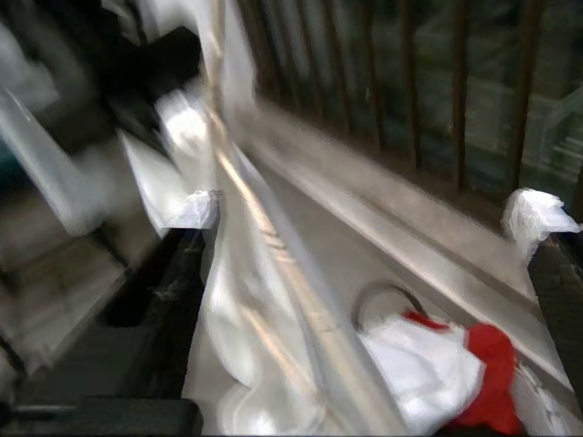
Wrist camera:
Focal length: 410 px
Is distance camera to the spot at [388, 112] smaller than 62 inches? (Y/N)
Y
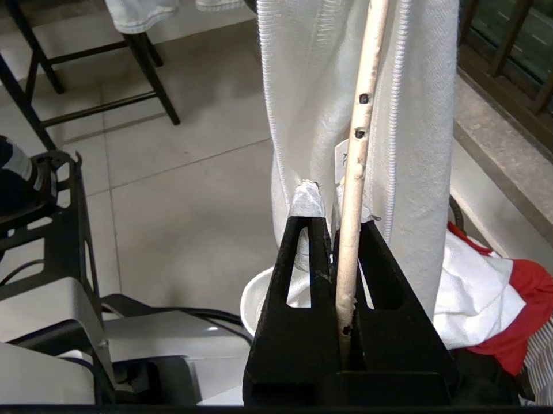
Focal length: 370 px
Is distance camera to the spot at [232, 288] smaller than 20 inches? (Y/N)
N
